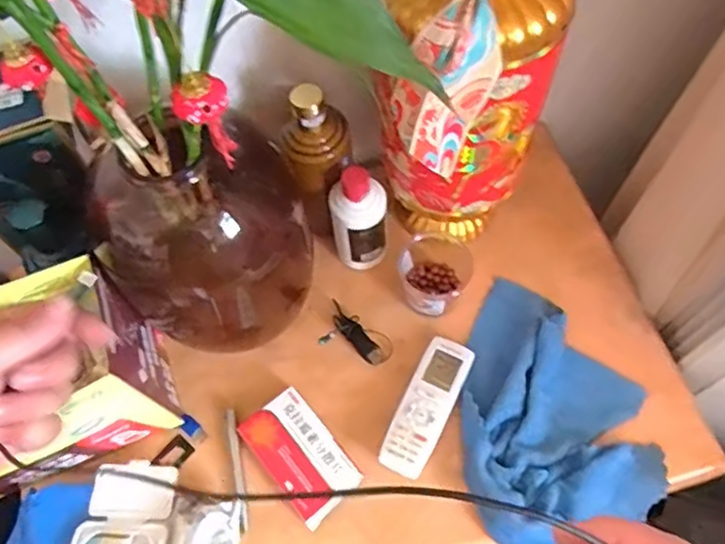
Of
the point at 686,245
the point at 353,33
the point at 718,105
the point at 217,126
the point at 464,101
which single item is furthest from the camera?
the point at 686,245

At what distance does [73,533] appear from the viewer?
641mm

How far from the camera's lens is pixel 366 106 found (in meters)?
0.816

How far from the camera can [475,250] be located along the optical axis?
2.597ft

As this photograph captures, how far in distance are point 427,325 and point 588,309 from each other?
189 mm

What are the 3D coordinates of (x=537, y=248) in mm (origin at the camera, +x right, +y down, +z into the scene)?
(211, -29, 782)

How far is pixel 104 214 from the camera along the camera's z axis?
58.1 cm

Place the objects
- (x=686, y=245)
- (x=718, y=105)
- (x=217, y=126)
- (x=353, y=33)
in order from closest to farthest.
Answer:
1. (x=353, y=33)
2. (x=217, y=126)
3. (x=718, y=105)
4. (x=686, y=245)

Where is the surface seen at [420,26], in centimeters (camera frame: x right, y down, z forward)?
(4.5, -18.9, 49.9)

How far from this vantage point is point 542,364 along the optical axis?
717 millimetres

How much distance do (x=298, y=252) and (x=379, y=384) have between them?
0.179 metres

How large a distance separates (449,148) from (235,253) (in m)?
0.212

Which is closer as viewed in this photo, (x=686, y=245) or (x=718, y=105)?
(x=718, y=105)

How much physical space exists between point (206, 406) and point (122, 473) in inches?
4.24

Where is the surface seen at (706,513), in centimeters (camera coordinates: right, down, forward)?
(60.3, 42.3, 113.3)

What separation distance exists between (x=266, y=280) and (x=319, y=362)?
13.5 cm

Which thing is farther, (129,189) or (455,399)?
(455,399)

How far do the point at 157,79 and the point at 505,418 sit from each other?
47.0 centimetres

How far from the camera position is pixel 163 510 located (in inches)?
25.65

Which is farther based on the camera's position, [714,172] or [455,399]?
[455,399]

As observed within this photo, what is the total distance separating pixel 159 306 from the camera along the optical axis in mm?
638

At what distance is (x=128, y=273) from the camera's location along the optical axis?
59.4 cm

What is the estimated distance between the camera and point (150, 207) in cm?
56.3
